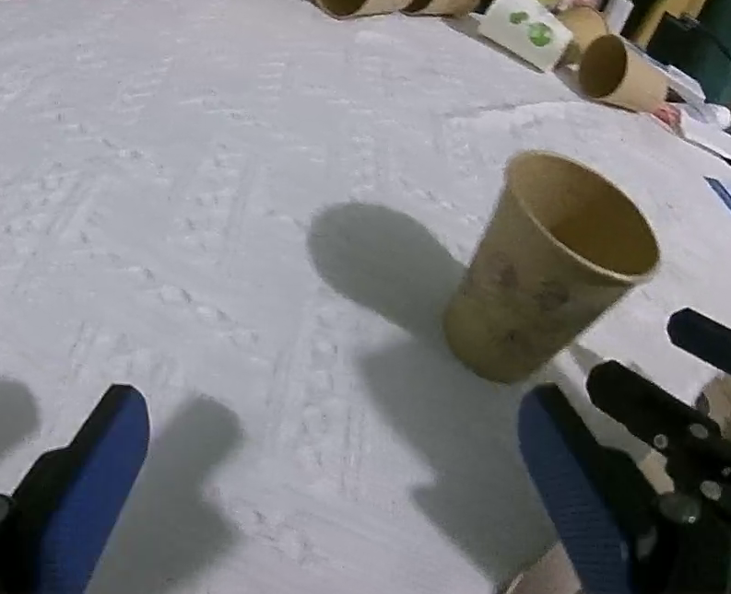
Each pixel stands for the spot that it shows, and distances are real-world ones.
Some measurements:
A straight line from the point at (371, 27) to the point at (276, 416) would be 40.3 cm long.
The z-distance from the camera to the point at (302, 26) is 43.6 cm.
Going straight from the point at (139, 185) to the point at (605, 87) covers 47.2 cm.
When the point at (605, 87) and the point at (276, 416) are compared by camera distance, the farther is the point at (605, 87).
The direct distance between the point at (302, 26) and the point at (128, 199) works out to 27.0 cm.
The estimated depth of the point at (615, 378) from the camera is 18.7 cm.
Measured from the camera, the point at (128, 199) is 24.7 cm away.
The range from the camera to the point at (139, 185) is 25.5 cm.
